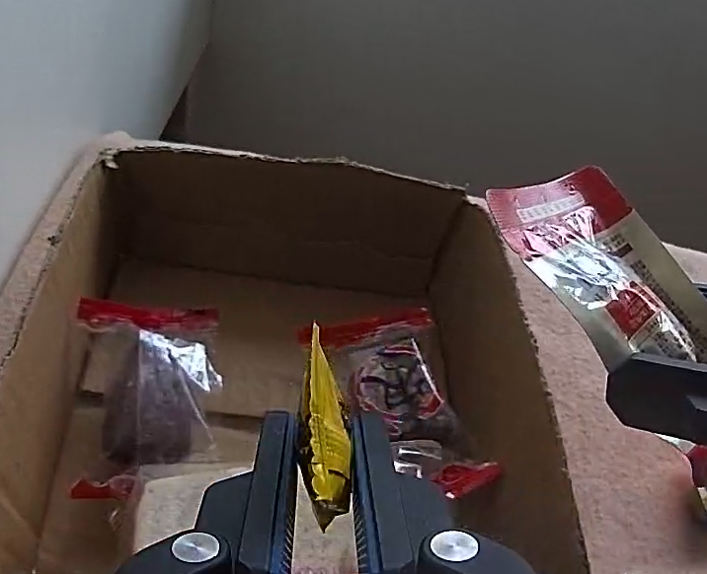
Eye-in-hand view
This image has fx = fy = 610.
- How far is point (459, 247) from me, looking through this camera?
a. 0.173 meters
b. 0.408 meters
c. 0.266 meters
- c.
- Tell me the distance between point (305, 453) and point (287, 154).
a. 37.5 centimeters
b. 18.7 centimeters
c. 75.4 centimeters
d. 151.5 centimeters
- c.
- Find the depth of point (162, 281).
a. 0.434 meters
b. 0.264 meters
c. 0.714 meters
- b.
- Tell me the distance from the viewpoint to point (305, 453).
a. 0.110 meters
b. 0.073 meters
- a.
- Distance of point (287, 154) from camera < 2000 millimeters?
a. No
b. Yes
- b.
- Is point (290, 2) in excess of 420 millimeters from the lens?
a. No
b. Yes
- b.
